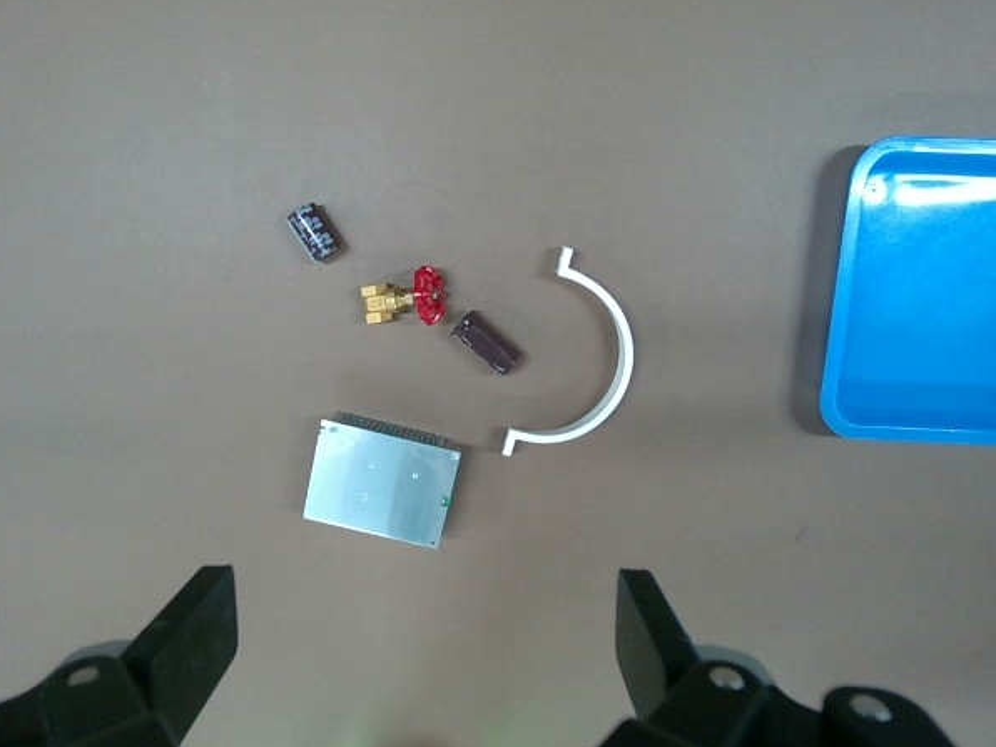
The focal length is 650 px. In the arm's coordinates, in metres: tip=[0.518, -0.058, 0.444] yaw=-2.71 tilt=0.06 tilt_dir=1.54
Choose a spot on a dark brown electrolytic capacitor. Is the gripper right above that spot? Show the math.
Dark brown electrolytic capacitor: pixel (473, 331)
Spot straight below the gripper: (468, 359)
Gap right in the picture ≈ 0.005 m
Gap up in the picture ≈ 0.027 m
Picture right, in the arm's axes = (cos(yaw), sin(yaw)) = (cos(-2.71), sin(-2.71)) = (-0.908, -0.418)
Picture up, in the arm's axes = (-sin(yaw), cos(yaw)) = (0.418, -0.908)
Move = gap right × picture right + gap up × picture up = 0.005 × (-0.908, -0.418) + 0.027 × (0.418, -0.908) = (0.007, -0.027) m
Goal = tip + move = (0.518, -0.058) + (0.007, -0.027) = (0.525, -0.085) m
Distance to move = √(0.007² + (-0.027)²) = 0.028 m
Lined up (within 0.02 m)? 0.028 ≥ 0.02, so no
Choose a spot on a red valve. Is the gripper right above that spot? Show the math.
Red valve: pixel (430, 294)
Spot straight below the gripper: (468, 359)
Gap right in the picture ≈ -0.032 m
Gap up in the picture ≈ 0.062 m
Picture right, in the arm's axes = (cos(yaw), sin(yaw)) = (cos(-2.71), sin(-2.71)) = (-0.908, -0.418)
Picture up, in the arm's axes = (-sin(yaw), cos(yaw)) = (0.418, -0.908)
Move = gap right × picture right + gap up × picture up = -0.032 × (-0.908, -0.418) + 0.062 × (0.418, -0.908) = (0.055, -0.043) m
Goal = tip + move = (0.518, -0.058) + (0.055, -0.043) = (0.573, -0.101) m
Distance to move = √(0.055² + (-0.043)²) = 0.070 m
Lined up (within 0.02 m)? 0.070 ≥ 0.02, so no
